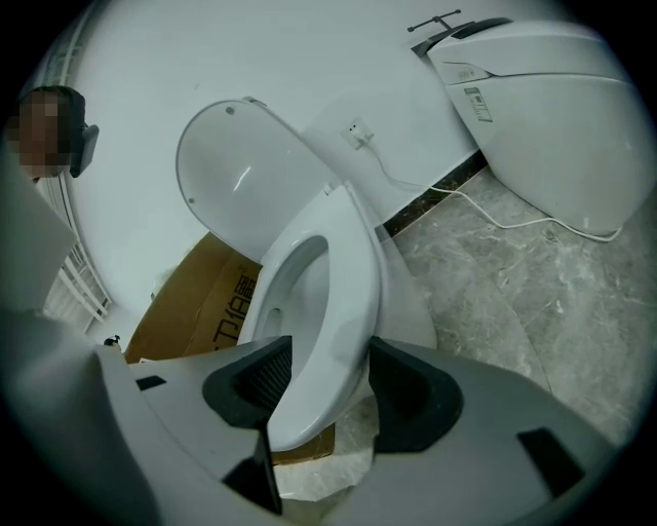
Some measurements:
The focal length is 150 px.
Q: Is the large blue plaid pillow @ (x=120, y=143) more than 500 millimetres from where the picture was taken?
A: I can't see the large blue plaid pillow here.
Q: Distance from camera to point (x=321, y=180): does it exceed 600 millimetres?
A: no
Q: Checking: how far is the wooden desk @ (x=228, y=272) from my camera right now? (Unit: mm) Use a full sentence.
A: I can't spot any wooden desk.
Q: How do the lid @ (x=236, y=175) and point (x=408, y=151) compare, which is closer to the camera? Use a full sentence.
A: Depth-wise, of the lid @ (x=236, y=175) and point (x=408, y=151), the nearer is the lid @ (x=236, y=175).
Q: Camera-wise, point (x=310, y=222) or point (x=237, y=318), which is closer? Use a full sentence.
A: Between point (x=310, y=222) and point (x=237, y=318), the one closer to the camera is point (x=310, y=222).
